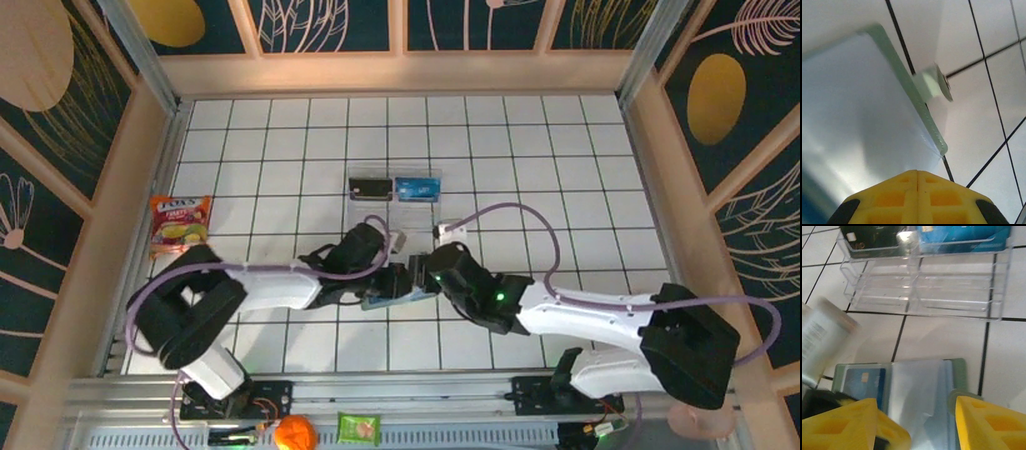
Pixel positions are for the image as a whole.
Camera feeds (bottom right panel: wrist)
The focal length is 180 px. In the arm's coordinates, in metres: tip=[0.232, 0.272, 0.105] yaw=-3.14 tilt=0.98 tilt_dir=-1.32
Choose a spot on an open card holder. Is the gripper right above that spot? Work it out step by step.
Open card holder: at (918, 387)
Going straight down, the gripper lands at: (947, 418)
Offset right in the image ≈ -0.026 m
Offset up in the image ≈ 0.031 m
Image right, in the arm's axes = (cos(yaw), sin(yaw)) = (cos(-3.14), sin(-3.14)) = (-1.000, -0.002)
Image up, in the arm's axes = (-sin(yaw), cos(yaw)) = (0.002, -1.000)
Move = offset right × image right + offset up × image up = -0.026 × (-1.000, -0.002) + 0.031 × (0.002, -1.000) = (0.026, -0.031) m
New position = tip + move = (0.232, 0.272) + (0.026, -0.031) = (0.258, 0.241) m
Length of the move = √(0.026² + (-0.031)²) = 0.040 m
Lined up (within 0.02 m)? 0.040 ≥ 0.02, so no
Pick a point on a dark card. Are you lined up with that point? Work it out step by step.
Dark card: at (870, 235)
Going straight down, the gripper lands at: (947, 418)
Offset right in the image ≈ -0.057 m
Offset up in the image ≈ 0.192 m
Image right, in the arm's axes = (cos(yaw), sin(yaw)) = (cos(-3.14), sin(-3.14)) = (-1.000, -0.002)
Image up, in the arm's axes = (-sin(yaw), cos(yaw)) = (0.002, -1.000)
Move = offset right × image right + offset up × image up = -0.057 × (-1.000, -0.002) + 0.192 × (0.002, -1.000) = (0.057, -0.192) m
New position = tip + move = (0.232, 0.272) + (0.057, -0.192) = (0.289, 0.080) m
Length of the move = √(0.057² + (-0.192)²) = 0.200 m
Lined up (within 0.02 m)? 0.200 ≥ 0.02, so no
